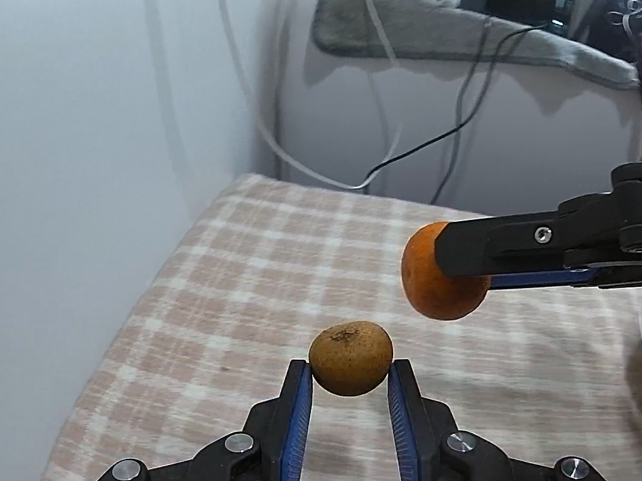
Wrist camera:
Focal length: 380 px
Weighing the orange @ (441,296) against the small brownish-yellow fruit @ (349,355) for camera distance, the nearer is the small brownish-yellow fruit.
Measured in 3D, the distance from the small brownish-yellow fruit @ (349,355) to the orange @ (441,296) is 0.04 meters.
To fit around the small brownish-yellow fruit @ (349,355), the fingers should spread 0.03 meters.
